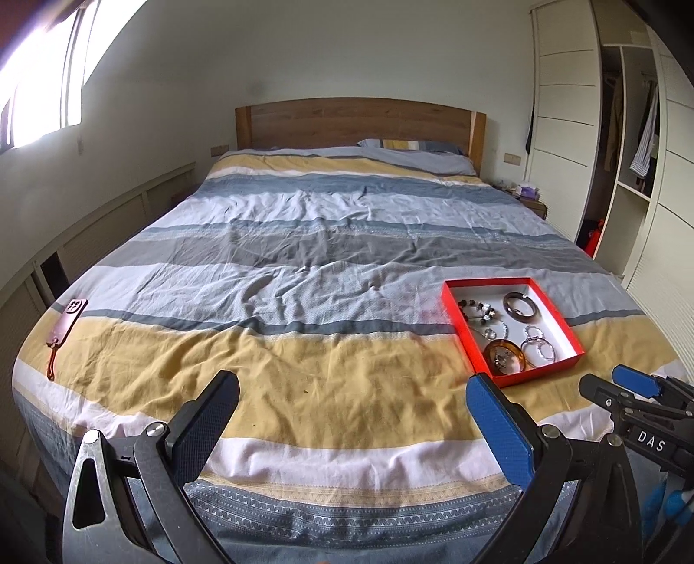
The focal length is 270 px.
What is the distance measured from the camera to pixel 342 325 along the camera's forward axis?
0.397 meters

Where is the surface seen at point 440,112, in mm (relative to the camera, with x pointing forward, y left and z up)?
(1510, -626, 1312)

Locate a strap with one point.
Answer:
(51, 362)

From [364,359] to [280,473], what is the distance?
182mm

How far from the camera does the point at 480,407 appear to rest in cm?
9.3

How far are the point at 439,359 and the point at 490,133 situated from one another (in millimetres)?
2081

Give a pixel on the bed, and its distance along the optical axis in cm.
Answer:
(325,260), 55.2 cm

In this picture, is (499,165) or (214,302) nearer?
(214,302)

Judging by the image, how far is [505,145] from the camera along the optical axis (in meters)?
1.648

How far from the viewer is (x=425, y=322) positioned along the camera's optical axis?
16.13 inches

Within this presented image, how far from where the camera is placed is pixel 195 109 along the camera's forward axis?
1454mm

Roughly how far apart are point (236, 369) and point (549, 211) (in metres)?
2.157

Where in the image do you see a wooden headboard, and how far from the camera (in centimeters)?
[360,122], 158.0 centimeters

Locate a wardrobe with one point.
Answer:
(625,165)

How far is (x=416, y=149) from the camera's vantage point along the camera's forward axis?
1.597m

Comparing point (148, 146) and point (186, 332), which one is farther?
point (148, 146)

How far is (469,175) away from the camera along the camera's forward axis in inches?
57.54

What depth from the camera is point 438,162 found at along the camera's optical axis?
1485 millimetres

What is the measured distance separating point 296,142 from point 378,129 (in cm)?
58.7

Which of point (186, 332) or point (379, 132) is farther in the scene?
point (379, 132)

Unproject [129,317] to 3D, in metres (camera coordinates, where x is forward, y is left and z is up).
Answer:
(0.371, 0.421, -0.041)
